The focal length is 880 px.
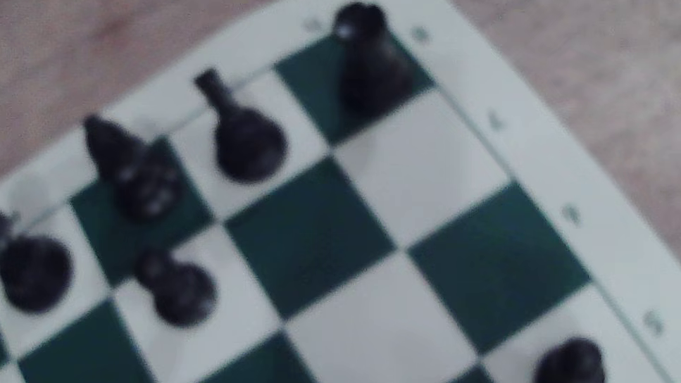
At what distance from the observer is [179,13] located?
0.285 m

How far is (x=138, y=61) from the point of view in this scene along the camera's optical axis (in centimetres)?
27.9

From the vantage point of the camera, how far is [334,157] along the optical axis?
249 millimetres

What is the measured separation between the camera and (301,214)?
0.243 metres

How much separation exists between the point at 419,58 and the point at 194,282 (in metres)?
0.094

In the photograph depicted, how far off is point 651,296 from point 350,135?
0.317 feet

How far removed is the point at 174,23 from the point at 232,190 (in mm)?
70

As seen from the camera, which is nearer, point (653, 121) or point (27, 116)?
point (653, 121)

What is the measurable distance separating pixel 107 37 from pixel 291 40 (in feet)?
0.220

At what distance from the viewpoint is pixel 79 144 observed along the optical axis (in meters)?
0.268

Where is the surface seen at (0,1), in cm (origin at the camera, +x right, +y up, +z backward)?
(-13.1, 7.7, -30.7)

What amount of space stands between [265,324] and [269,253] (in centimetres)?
2.0

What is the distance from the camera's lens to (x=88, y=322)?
241 millimetres

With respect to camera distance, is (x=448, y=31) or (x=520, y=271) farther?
(x=448, y=31)

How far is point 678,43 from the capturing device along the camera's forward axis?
247 mm

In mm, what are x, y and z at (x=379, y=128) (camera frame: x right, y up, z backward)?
(11, 18, -250)

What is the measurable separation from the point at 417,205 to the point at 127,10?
128 millimetres

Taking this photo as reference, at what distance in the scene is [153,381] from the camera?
0.755 ft

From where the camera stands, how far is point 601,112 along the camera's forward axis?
24.1cm

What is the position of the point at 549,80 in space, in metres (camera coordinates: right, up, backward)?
(0.061, 0.034, -0.249)

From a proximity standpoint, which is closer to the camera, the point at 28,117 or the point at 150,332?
the point at 150,332
